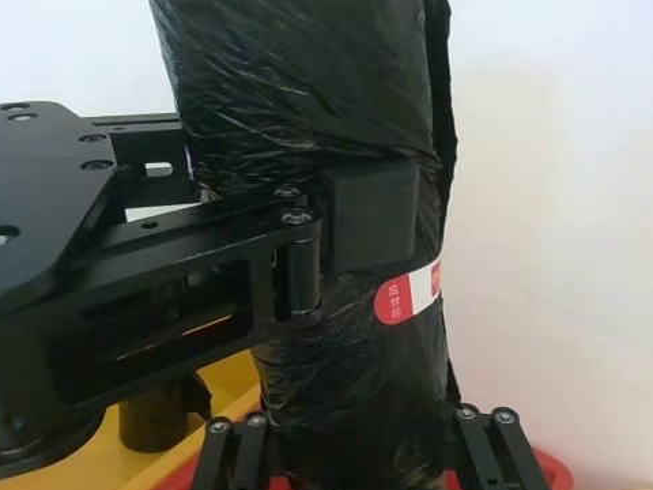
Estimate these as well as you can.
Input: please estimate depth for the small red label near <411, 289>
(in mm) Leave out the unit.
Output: 120
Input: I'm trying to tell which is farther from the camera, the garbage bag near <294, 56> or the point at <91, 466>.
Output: point at <91, 466>
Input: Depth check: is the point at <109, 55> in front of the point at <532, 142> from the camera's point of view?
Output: no
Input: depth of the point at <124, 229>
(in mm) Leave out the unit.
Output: 75
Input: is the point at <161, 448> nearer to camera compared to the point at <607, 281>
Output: no
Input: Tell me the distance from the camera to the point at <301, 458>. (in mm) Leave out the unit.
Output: 138
